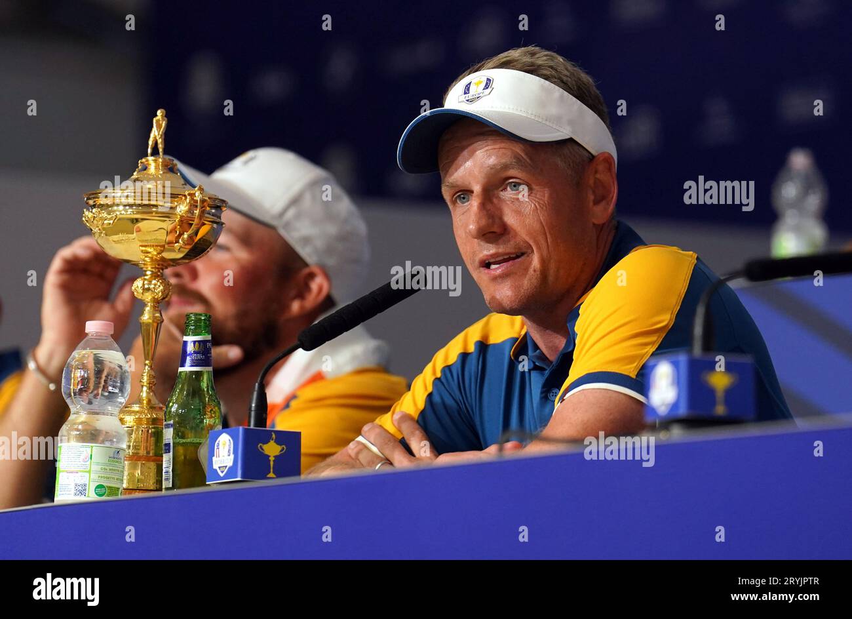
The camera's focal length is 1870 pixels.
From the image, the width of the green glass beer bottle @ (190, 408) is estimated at 5.7 cm.
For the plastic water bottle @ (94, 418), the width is 5.5 cm.
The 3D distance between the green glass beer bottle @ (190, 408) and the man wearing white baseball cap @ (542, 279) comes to 40.1 cm.
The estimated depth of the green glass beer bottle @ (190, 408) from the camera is 193.2 cm.
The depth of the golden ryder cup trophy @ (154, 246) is 204.2 cm.
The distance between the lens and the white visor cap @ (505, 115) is 196.5 cm.
